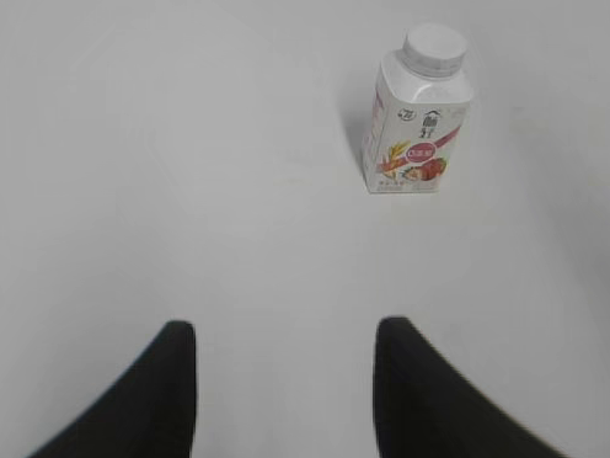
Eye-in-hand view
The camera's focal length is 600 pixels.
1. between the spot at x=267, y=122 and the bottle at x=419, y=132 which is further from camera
The spot at x=267, y=122
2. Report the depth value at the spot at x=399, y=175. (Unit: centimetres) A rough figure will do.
~44 centimetres
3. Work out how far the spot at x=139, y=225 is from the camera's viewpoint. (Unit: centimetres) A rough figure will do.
~43 centimetres
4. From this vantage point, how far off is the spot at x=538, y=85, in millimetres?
~549 millimetres
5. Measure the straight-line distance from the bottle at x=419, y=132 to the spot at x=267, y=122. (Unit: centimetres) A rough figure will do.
~14 centimetres
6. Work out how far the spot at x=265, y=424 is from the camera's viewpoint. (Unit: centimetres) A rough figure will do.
~35 centimetres
